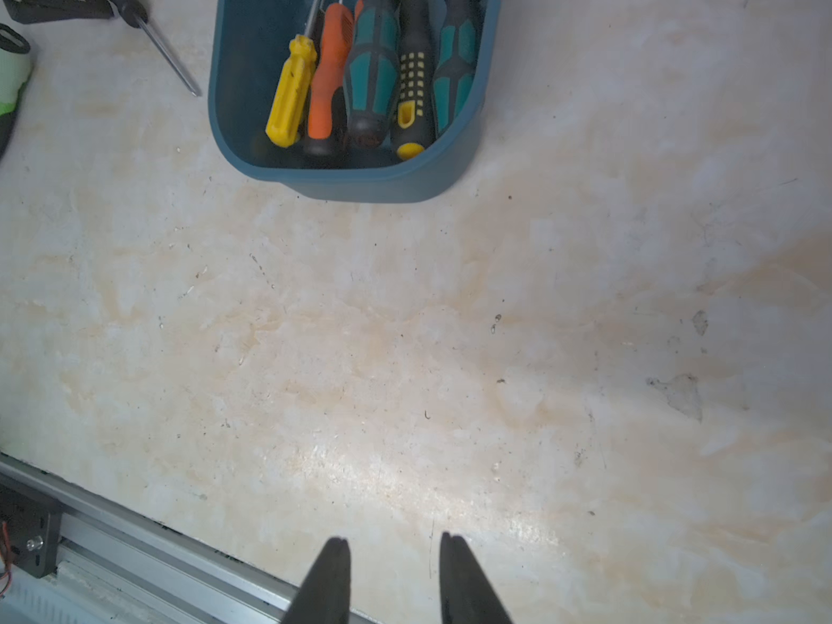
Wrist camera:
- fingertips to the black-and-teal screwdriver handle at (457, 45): 23 cm
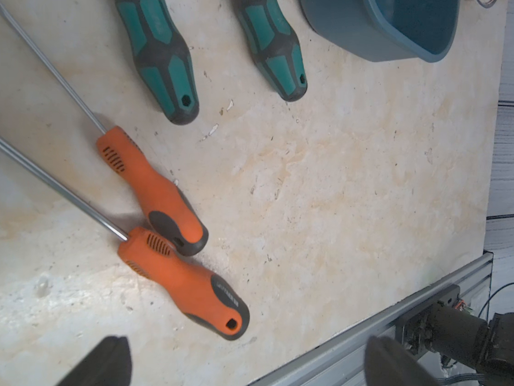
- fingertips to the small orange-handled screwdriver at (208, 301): 9 cm
